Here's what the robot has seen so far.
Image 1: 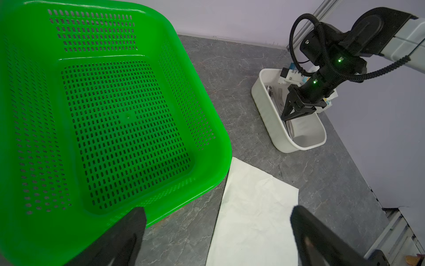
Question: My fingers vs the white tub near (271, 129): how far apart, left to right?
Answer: Right: 6.3 in.

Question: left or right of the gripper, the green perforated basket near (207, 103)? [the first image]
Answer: Left.

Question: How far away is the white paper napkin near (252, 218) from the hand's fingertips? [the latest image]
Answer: ~10.5 in.

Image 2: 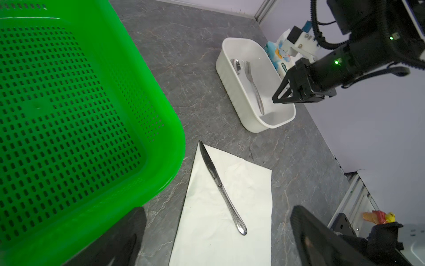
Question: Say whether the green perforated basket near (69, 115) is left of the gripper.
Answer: Yep.

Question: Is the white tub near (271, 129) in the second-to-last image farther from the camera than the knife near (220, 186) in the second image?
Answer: Yep.

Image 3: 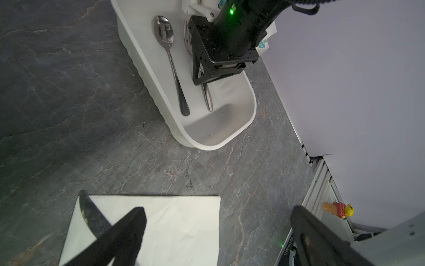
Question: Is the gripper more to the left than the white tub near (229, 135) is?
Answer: Yep.

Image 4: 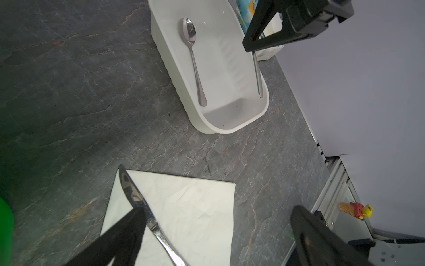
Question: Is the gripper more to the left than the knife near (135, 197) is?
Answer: Nope.

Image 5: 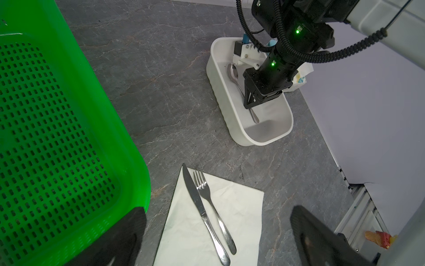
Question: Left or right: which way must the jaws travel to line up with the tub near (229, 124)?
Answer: Right.

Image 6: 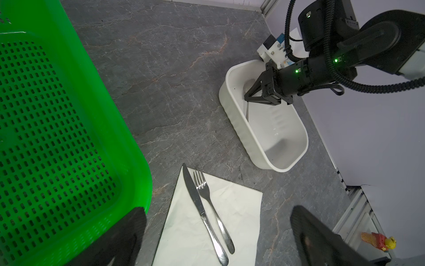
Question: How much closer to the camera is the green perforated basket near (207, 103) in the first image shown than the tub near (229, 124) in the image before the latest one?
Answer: 2.5 in.

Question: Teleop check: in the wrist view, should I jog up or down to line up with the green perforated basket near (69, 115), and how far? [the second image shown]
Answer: Up: 0.2 in.

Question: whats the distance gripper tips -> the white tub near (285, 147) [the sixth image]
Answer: ~14.6 in.

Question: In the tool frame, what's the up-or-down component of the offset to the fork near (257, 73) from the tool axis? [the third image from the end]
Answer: Up: 2.0 in.

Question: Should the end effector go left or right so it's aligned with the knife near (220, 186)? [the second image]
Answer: Right.

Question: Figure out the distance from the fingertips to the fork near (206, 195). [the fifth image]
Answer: ~8.2 in.

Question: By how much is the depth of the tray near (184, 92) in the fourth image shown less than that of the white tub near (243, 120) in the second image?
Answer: 5.4 in.

